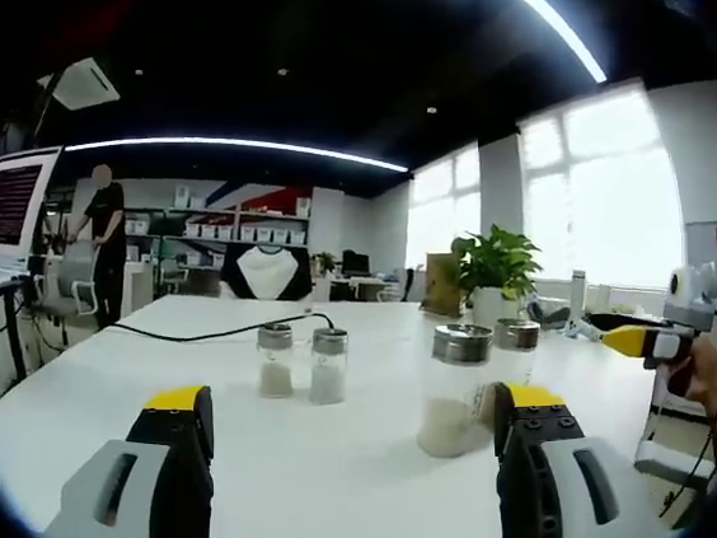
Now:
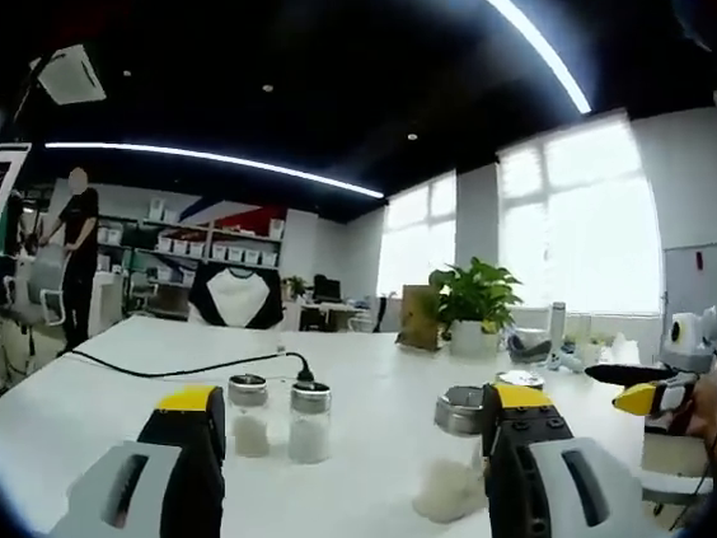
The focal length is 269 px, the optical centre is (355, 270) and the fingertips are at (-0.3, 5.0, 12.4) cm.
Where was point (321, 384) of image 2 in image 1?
[340, 330]
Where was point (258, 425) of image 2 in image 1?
[283, 371]
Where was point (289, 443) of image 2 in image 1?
[310, 387]
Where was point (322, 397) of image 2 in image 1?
[340, 339]
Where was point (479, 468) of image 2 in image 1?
[475, 405]
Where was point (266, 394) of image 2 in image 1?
[291, 340]
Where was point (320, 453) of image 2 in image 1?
[338, 395]
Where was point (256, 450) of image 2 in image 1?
[280, 391]
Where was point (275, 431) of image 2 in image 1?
[298, 378]
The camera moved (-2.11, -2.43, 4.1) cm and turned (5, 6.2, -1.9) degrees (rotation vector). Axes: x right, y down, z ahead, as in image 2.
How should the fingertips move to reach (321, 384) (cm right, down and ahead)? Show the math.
Same point in image 1: (340, 330)
Lens distortion: too large to triangulate
Depth by eye ≈ 28.1 cm
Right of the camera ≈ -3.8 cm
Down from the camera ≈ 12.8 cm
Offset = (right, down, depth) - fingertips = (-3.8, 12.8, 28.1) - (-0.3, 5.0, 12.4) = (-3.5, 7.8, 15.7) cm
Would the fingertips close on that exact spot? no
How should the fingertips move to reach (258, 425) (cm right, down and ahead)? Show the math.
Same point in image 1: (283, 371)
Lens distortion: too large to triangulate
Depth by eye ≈ 23.9 cm
Right of the camera ≈ -10.3 cm
Down from the camera ≈ 16.5 cm
Offset = (right, down, depth) - fingertips = (-10.3, 16.5, 23.9) - (-0.3, 5.0, 12.4) = (-10.0, 11.5, 11.5) cm
Would the fingertips close on that exact spot? no
